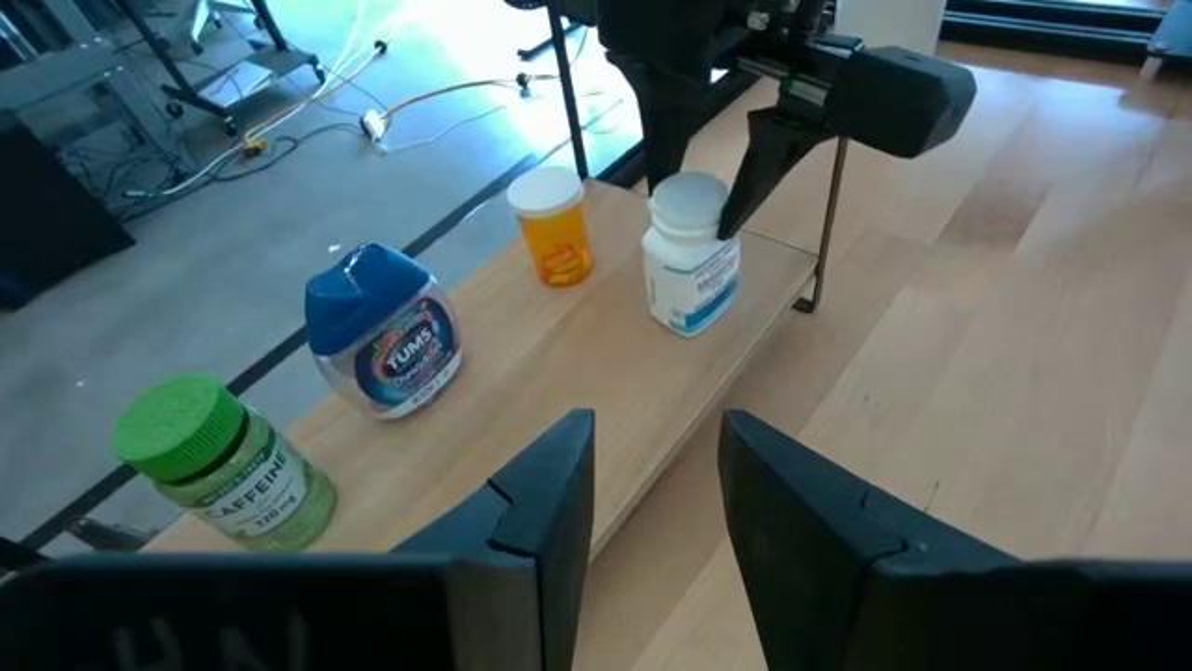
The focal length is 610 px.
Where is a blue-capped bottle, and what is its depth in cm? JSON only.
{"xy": [386, 336], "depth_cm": 28.2}
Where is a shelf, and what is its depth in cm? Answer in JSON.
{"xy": [561, 364], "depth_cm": 35.2}
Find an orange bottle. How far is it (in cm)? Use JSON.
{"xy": [554, 228], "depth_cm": 35.1}
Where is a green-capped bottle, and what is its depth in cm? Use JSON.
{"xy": [211, 457], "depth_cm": 23.1}
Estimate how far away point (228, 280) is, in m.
1.932
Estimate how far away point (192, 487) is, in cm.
23.3
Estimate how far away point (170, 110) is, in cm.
290.5
